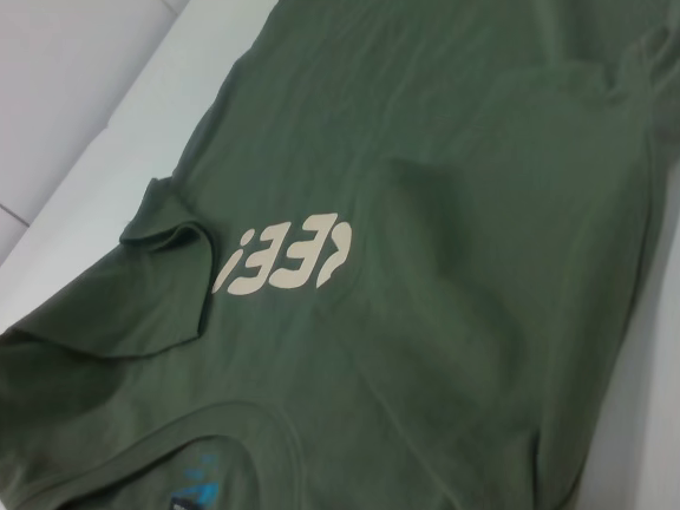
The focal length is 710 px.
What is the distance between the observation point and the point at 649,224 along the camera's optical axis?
0.292 metres

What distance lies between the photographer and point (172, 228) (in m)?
0.552

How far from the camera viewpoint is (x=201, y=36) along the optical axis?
35.37 inches

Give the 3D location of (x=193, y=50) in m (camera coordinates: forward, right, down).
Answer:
(0.882, -0.181, -0.252)

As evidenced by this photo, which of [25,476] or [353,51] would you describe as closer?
[25,476]

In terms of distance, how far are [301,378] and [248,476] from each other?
0.052 m

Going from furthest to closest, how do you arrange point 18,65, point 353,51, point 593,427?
point 18,65 > point 353,51 > point 593,427

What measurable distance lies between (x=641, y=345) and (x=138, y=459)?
0.905 feet

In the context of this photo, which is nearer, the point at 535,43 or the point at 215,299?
the point at 535,43

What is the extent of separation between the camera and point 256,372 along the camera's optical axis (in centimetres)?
38.6

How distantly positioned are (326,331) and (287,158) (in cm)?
18.9

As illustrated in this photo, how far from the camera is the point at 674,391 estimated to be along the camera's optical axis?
25.4cm

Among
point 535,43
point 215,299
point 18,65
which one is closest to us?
point 535,43

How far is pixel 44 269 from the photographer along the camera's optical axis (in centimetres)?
74.8

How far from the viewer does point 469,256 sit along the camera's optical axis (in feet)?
1.093

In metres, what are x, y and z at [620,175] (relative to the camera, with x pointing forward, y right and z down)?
(0.302, 0.118, -0.033)

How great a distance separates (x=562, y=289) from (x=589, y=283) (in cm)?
1.1

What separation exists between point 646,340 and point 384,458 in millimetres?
112

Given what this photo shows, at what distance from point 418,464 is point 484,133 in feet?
0.585

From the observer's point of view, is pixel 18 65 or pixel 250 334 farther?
pixel 18 65

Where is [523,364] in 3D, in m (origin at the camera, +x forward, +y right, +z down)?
(0.284, 0.072, 0.043)

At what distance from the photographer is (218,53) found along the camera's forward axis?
800 millimetres

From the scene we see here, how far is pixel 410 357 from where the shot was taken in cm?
31.7
